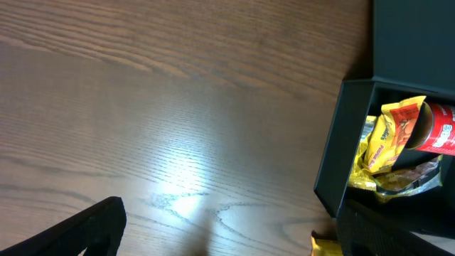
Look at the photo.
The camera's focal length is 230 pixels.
> What's the remaining forward stroke to the can at (431, 139)? Roughly is fine.
Roughly 180 mm.
> Checking alignment with the yellow packet at (395, 123): does the arm go left or right?
right
> I need to line up with the can at (431, 139). How far sideways? Roughly is fine.
Probably 253 mm right.
> Tool tip moves 140 mm along its heading. Still short of the yellow packet at (395, 123) afterwards?
yes
